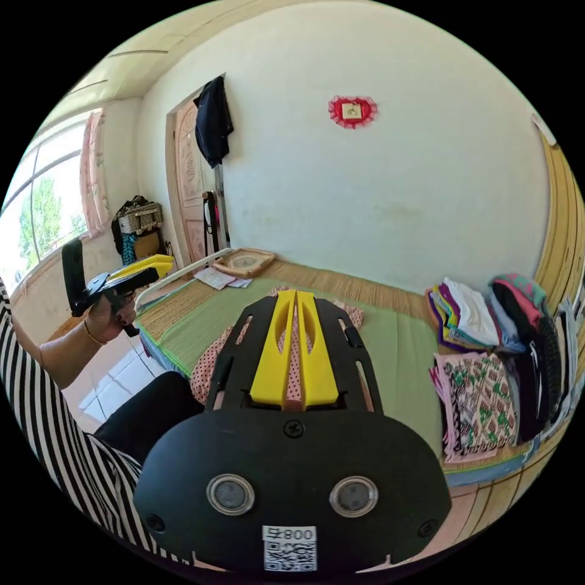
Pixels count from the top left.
is pixel (420, 284) closer than 140 centimeters to the camera yes
Tell me the distance from the viewpoint to pixel (383, 230). 91.4 centimeters
Given pixel (413, 242) and pixel (172, 219), return the one closer to the camera. pixel (413, 242)
Depth estimate for pixel (321, 155), please. 81.7 centimeters
Check whether the distance from the camera to pixel (421, 413) exceeds 100 centimeters. no
Looking at this photo, what's the depth of pixel (223, 260)? 122.7 centimeters
What's the straight distance from pixel (420, 284) over to pixel (383, 230)? 44.4 centimeters
Not the pixel distance, the real one: how far is pixel (321, 155) from pixel (172, 219)? 188.0 centimeters
